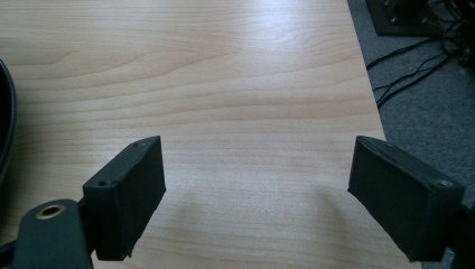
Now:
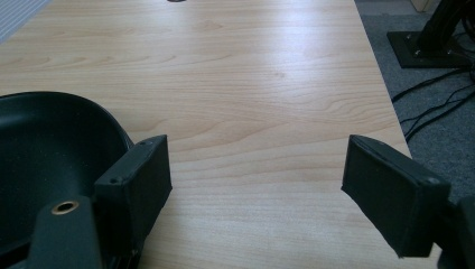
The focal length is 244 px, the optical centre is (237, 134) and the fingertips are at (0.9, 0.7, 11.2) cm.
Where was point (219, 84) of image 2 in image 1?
[151, 11]
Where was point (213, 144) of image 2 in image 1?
[132, 78]
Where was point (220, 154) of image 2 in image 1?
[139, 90]
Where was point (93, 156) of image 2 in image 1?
out of view
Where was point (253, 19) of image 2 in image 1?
out of view
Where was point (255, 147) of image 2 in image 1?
[185, 82]
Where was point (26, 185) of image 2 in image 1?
out of view
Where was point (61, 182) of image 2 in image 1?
out of view
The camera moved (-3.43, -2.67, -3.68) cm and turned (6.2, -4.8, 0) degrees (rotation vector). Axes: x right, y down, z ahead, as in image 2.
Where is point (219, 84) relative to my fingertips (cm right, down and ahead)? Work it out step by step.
Same point in image 1: (151, 11)
Lens distortion: small
With the camera's turn undone = (151, 11) rotated by (-6.2, 4.8, 0) degrees = (177, 45)
Parallax in x = 177 - 219 = -42 px
Pixels from centre = 177 - 237 = -60 px
Depth = (focal length * move right - pixels from centre * move ahead) / parallax = (244 * (-3.43) - (-60) * (-3.68)) / (-42) = (-836.92 - 220.8) / (-42) = -1057.72 / (-42) = 25.2 cm
Right of the camera = (x - centre x) * depth / focal length = (219 - 237) * 25.2 / 244 = -1.9 cm
Down from the camera = (y - centre y) * depth / focal length = (84 - 134) * 25.2 / 244 = -5.2 cm
Offset = (right, down, depth) - fingertips = (-1.9, -5.2, 25.2) - (0.9, 0.7, 11.2) = (-2.8, -5.9, 14.0) cm
Would closing now pinch that exact spot? no
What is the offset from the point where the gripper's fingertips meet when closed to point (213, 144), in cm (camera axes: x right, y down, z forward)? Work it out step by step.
Same point in image 1: (132, 78)
Lens distortion: small
With the camera's turn undone = (132, 78) rotated by (-6.2, 4.8, 0) degrees = (157, 107)
Parallax in x = 157 - 213 = -56 px
Pixels from centre = 157 - 237 = -80 px
Depth = (focal length * move right - pixels from centre * move ahead) / parallax = (244 * (-3.43) - (-80) * (-3.68)) / (-56) = (-836.92 - 294.4) / (-56) = -1131.32 / (-56) = 20.2 cm
Right of the camera = (x - centre x) * depth / focal length = (213 - 237) * 20.2 / 244 = -2.0 cm
Down from the camera = (y - centre y) * depth / focal length = (144 - 134) * 20.2 / 244 = 0.8 cm
Offset = (right, down, depth) - fingertips = (-2.0, 0.8, 20.2) - (0.9, 0.7, 11.2) = (-2.9, 0.1, 9.0) cm
Would closing now pinch that exact spot? no
